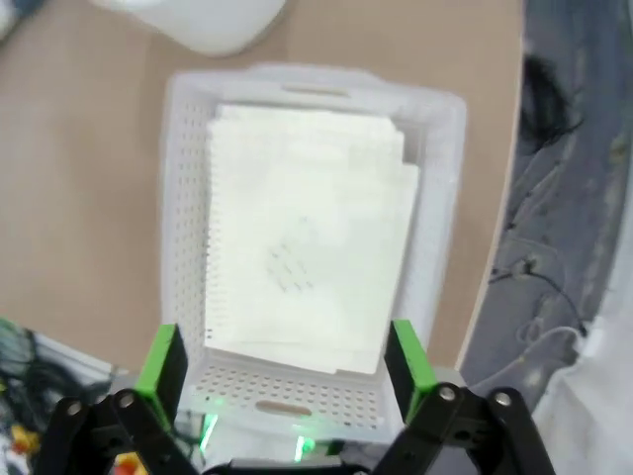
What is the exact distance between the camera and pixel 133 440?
0.071 metres

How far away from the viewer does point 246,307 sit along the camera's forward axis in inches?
13.34

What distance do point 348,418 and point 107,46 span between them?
45.3 centimetres

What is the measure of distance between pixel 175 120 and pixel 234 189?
9.2cm

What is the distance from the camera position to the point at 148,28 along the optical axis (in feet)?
0.960

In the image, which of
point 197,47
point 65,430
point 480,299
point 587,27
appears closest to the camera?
point 65,430

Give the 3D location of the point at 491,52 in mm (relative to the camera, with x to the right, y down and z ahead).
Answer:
(162, -180, 275)

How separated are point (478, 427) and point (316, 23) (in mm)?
324

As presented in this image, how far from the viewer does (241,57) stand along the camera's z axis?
0.295m

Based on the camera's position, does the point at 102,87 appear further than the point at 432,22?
Yes

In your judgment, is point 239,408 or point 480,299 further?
point 480,299

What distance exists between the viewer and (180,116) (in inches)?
9.59

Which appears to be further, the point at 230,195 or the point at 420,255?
the point at 230,195

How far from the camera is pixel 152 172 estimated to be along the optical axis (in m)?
0.325

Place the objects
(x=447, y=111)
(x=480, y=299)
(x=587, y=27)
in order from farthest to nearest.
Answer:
(x=587, y=27) → (x=480, y=299) → (x=447, y=111)

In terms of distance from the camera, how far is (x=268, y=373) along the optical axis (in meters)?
0.352

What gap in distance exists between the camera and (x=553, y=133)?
106.7cm

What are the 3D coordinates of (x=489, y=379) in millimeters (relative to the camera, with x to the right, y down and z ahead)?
(696, 540, 1279)

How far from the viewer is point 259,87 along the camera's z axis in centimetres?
25.0

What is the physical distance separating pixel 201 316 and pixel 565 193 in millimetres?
1318

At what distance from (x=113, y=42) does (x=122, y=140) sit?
114 mm

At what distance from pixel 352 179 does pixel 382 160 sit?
3.1 cm

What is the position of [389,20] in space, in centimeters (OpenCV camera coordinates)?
(6.5, -20.5, 27.7)
